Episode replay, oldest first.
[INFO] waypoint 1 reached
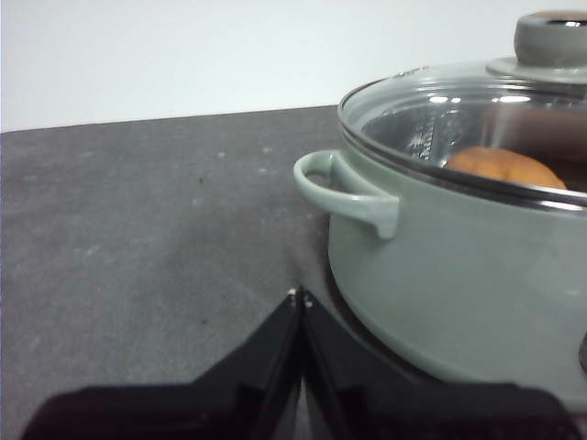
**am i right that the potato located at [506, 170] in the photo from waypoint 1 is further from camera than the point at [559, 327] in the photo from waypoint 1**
yes

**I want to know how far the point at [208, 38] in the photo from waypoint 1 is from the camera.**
27.7 in

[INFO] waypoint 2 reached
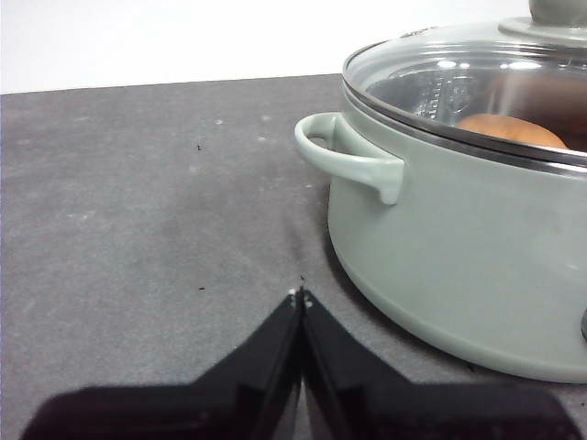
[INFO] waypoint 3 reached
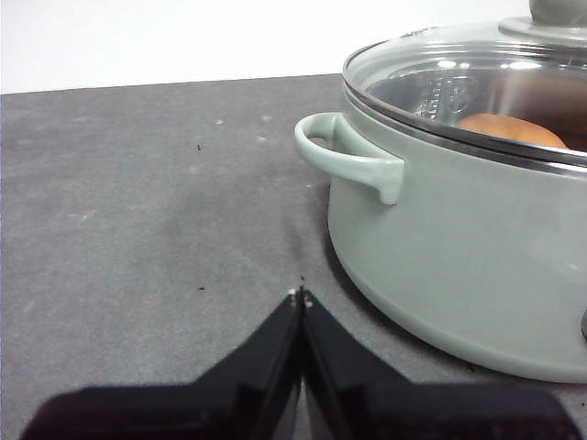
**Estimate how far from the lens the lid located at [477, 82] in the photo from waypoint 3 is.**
13.1 in

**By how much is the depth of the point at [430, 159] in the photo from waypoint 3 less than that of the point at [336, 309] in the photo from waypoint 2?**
3.6 in

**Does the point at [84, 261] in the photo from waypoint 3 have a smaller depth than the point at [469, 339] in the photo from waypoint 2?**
no

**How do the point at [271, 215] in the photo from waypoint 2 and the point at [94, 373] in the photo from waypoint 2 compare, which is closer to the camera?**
the point at [94, 373] in the photo from waypoint 2

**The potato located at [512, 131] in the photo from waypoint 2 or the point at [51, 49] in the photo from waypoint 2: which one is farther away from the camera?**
the point at [51, 49] in the photo from waypoint 2

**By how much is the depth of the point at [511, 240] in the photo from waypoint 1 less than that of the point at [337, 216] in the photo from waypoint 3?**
3.7 in

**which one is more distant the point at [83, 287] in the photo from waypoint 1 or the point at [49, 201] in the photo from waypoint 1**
the point at [49, 201] in the photo from waypoint 1

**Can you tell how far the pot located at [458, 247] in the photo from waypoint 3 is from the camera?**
7.8 in

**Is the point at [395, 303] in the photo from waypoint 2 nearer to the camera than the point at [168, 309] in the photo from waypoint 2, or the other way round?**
the point at [395, 303] in the photo from waypoint 2

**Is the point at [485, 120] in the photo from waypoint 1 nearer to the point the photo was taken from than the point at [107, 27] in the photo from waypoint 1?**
yes

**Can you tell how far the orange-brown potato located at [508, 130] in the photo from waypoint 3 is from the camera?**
11.8 in

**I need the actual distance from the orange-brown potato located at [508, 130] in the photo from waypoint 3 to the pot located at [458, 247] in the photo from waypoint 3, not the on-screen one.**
5.8 in

